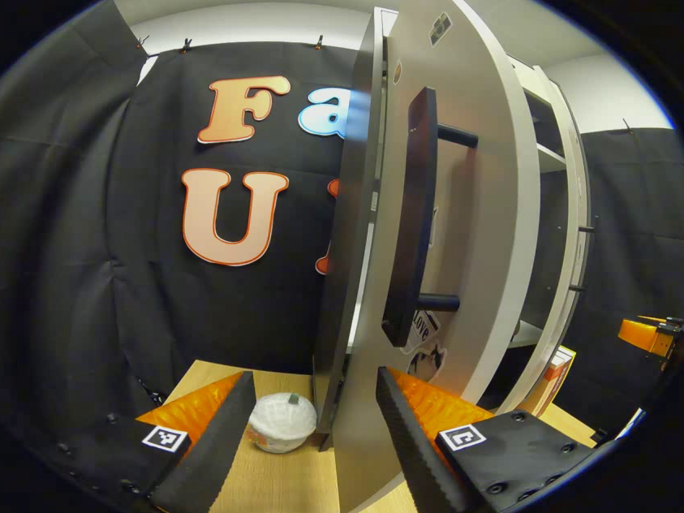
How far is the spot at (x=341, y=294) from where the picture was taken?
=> 360 millimeters
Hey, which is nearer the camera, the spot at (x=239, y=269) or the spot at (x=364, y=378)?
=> the spot at (x=364, y=378)
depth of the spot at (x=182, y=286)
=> 680 millimeters
